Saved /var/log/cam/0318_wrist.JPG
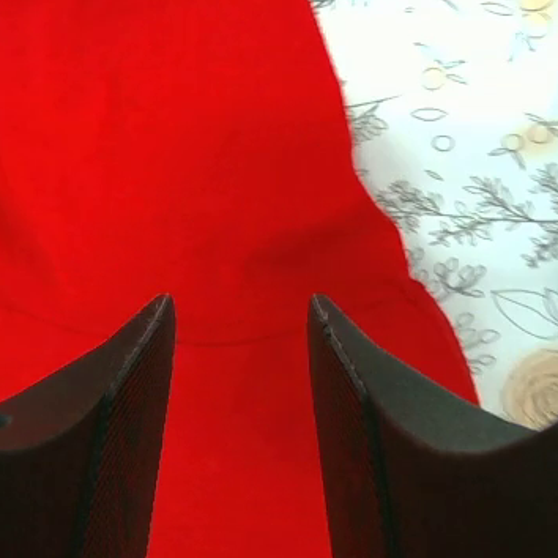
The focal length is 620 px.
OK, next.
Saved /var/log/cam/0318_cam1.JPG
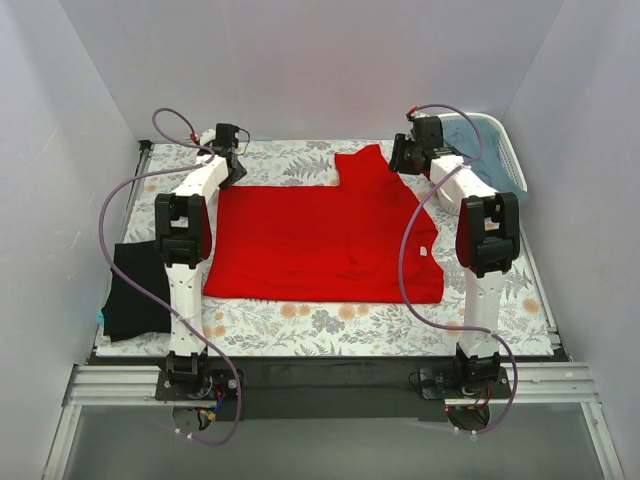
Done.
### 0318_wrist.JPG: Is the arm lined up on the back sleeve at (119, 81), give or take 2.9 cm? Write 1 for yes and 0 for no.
0

